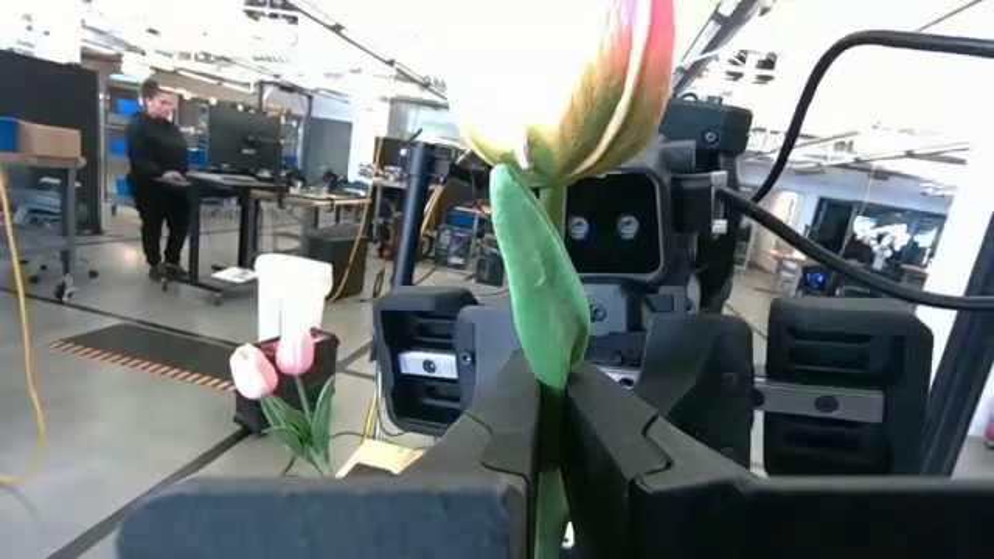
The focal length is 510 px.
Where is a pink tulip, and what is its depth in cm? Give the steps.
Pixel: (253, 373)
Edges: (239, 347), (264, 397)
Size in the image = sqrt((264 - 239)^2 + (397 - 347)^2) = 56 px
Real size: about 4.8 cm
Depth = focal length * real size / size in the image = 510 * 4.8 / 56 = 43.7 cm
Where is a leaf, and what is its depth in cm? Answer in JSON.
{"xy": [322, 410], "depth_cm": 49.0}
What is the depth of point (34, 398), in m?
2.238
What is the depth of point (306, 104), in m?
5.014
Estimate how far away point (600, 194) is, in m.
0.179
